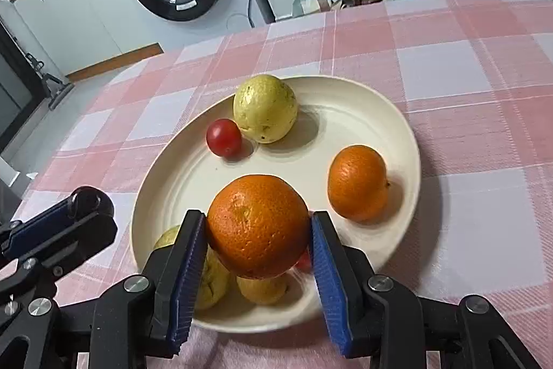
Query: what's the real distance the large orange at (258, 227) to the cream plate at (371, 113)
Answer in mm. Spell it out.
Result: one hundred forty-two millimetres
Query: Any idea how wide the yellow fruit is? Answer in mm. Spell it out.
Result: forty-seven millimetres
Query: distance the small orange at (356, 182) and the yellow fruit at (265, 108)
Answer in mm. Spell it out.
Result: ninety millimetres
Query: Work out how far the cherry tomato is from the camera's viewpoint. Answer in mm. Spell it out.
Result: two hundred forty-eight millimetres
